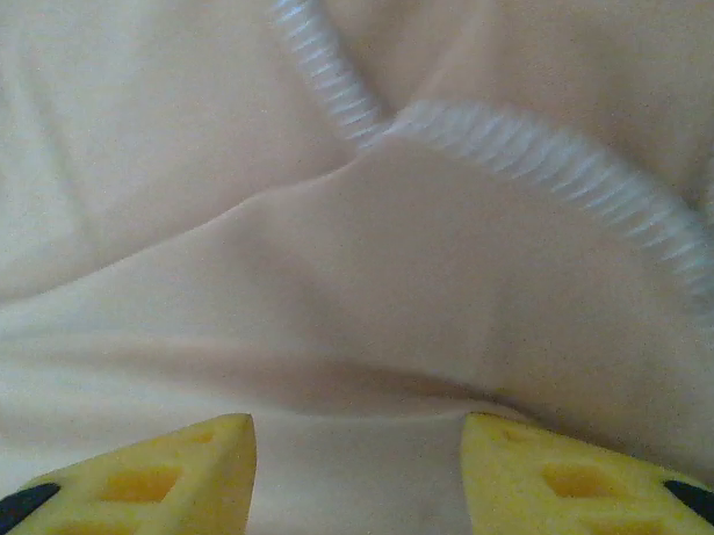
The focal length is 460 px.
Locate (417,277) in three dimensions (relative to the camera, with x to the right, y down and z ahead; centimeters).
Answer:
(1.2, 0.2, 9.1)

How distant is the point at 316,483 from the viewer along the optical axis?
112mm

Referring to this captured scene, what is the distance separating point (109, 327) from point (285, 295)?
0.06 meters

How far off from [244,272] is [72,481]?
0.176ft

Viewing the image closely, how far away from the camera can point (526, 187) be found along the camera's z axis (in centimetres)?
8.0

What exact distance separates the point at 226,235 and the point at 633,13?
0.09 meters

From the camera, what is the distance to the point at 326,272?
0.10m

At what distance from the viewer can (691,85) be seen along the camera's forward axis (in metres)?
0.07

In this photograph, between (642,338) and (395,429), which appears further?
(395,429)

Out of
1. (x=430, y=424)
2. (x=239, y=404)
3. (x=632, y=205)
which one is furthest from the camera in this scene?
(x=239, y=404)

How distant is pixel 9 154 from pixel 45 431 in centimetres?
9.2

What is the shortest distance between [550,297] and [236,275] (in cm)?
7.0

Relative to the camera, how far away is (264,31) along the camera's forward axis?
0.09 metres

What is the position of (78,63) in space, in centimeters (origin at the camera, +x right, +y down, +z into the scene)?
(-7.2, -5.3, 11.6)

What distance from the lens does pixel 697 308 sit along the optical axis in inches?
2.90

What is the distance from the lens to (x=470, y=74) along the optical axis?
8.0 cm

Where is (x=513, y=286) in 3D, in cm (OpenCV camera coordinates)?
(2.9, 0.3, 8.4)

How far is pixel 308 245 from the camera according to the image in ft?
0.33

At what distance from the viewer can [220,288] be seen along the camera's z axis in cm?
11.2

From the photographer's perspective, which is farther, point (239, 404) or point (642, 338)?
point (239, 404)

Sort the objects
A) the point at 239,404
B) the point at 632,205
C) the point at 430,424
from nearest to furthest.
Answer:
the point at 632,205
the point at 430,424
the point at 239,404

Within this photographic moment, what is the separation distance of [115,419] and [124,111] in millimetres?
91
